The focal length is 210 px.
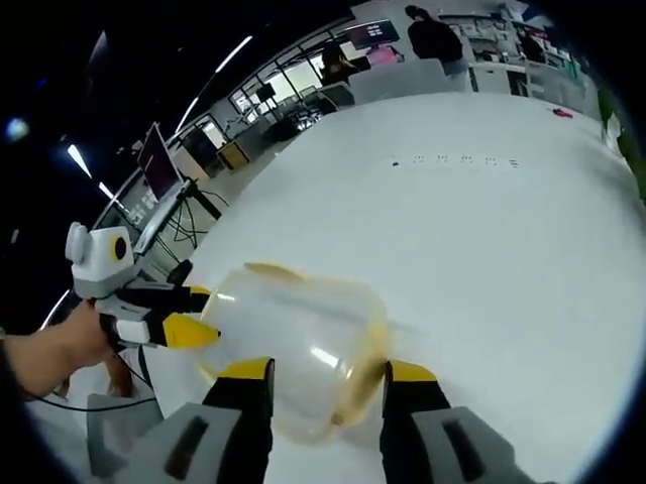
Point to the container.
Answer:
(293,343)

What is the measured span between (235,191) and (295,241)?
321.7 centimetres

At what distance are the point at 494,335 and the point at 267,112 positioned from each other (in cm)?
498.2

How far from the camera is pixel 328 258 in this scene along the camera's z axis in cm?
26.6

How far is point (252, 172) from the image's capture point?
328.1cm

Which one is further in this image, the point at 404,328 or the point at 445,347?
the point at 404,328

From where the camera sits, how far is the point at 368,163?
371 millimetres

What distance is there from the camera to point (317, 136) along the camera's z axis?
651 millimetres

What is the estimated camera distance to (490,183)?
0.211m

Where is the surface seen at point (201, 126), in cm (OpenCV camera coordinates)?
(-306.4, -328.3, 388.9)

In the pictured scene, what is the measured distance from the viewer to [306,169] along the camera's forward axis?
0.485 metres

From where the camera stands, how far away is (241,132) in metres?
3.548

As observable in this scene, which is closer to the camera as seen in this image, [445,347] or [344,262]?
[445,347]

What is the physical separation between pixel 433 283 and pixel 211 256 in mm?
453

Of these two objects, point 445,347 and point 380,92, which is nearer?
point 445,347

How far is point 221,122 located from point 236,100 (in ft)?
2.401

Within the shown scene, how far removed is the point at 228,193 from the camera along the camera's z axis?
3216mm

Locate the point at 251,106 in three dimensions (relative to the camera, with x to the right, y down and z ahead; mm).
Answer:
(-1607, -3366, 3628)
